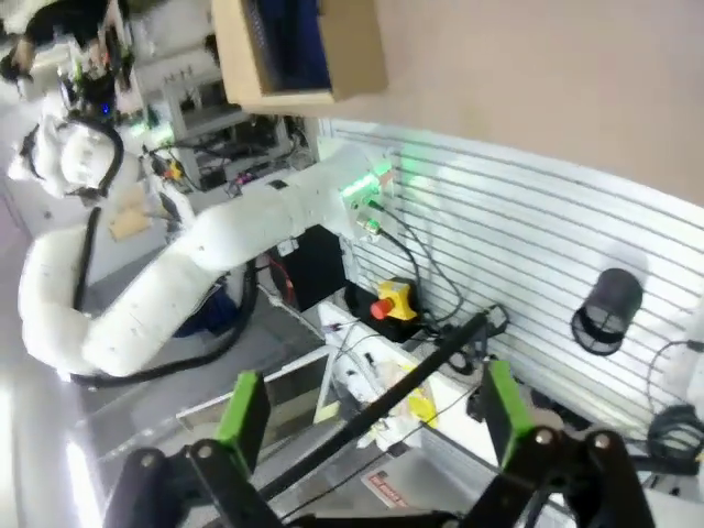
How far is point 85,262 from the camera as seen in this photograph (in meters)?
0.643

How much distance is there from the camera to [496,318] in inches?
27.47

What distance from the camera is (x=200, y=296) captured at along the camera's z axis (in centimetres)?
64.7

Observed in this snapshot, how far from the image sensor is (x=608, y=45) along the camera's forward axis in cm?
24.2

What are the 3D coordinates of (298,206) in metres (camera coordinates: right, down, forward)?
(-0.101, -0.121, 0.720)

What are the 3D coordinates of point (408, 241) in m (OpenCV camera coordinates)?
(0.115, -0.063, 0.818)

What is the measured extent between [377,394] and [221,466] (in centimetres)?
98.6

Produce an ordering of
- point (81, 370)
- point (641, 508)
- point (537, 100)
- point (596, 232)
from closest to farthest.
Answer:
point (641, 508)
point (537, 100)
point (596, 232)
point (81, 370)

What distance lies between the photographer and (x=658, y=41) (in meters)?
0.206

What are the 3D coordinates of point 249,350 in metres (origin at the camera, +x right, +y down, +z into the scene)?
(-1.123, 0.846, 4.113)

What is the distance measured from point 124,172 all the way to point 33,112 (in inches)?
174.46

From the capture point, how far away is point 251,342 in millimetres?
4221

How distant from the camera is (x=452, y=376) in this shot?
78.1 centimetres

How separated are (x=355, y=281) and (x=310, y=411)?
15.30 inches

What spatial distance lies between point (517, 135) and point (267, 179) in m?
2.320

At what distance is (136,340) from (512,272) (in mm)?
638

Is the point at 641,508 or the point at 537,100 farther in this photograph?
the point at 537,100

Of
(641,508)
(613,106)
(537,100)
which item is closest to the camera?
(641,508)

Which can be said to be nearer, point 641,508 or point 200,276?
point 641,508

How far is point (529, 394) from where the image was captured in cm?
71.7

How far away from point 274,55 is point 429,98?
8.58 inches

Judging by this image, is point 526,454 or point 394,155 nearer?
point 526,454

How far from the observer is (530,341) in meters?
0.674
